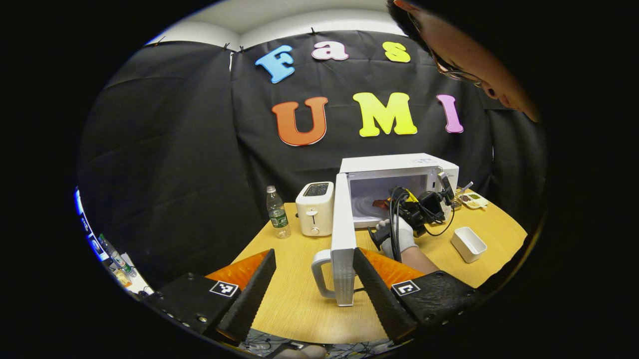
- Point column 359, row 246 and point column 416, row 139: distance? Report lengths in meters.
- around 0.753 m
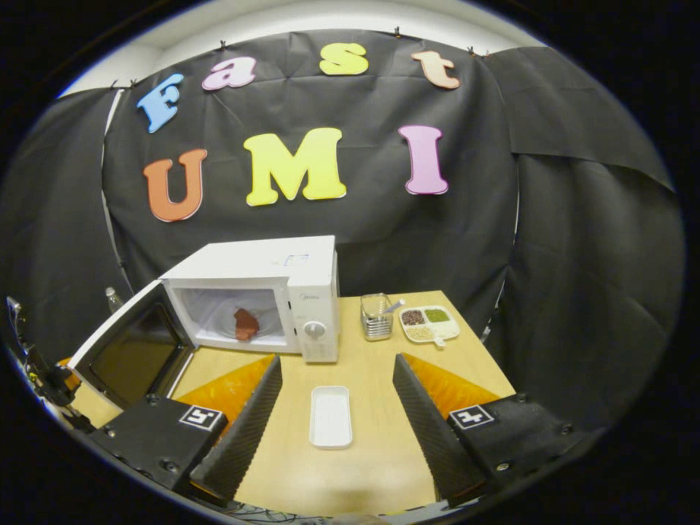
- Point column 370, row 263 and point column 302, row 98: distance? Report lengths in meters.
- around 0.769 m
